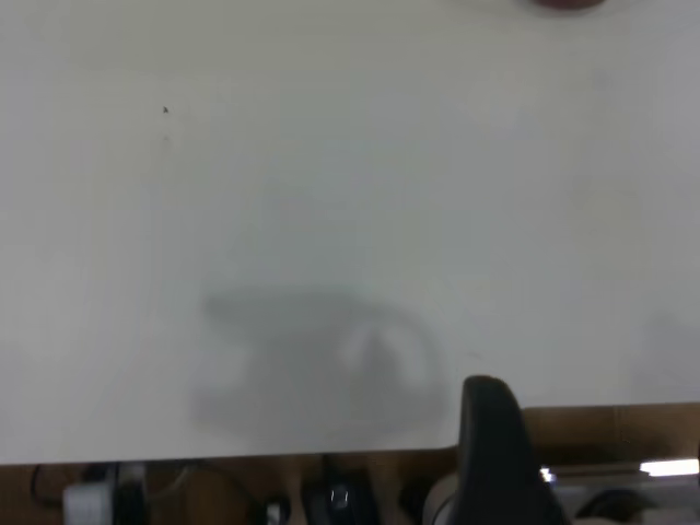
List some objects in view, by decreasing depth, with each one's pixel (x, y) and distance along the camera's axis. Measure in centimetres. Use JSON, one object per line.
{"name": "black cable", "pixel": [330, 471], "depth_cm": 123.3}
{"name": "black cable", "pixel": [243, 491], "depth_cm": 123.1}
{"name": "black power adapter", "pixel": [347, 498], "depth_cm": 122.8}

